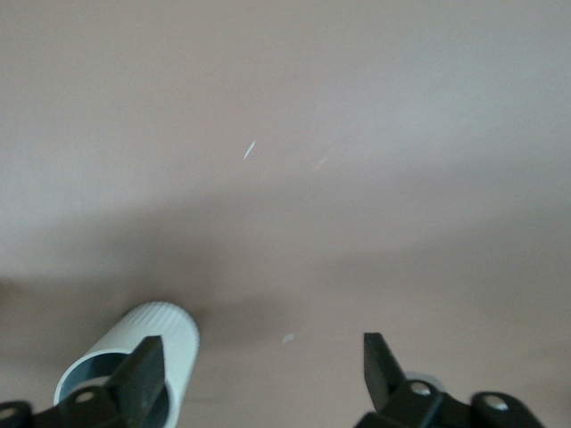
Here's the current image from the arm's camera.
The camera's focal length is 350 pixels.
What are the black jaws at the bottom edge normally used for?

Gripping and holding objects.

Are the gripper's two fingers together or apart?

They are apart, with a wide gap between them.

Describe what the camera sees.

Two black gripper fingers reach in from the bottom of the view, above a plain, pale greyish-beige surface. A white, hollow, round object with a ridged edge is at the left finger. The surface has soft shadows and a few small light marks or scratches.

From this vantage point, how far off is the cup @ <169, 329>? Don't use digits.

twenty-nine centimetres

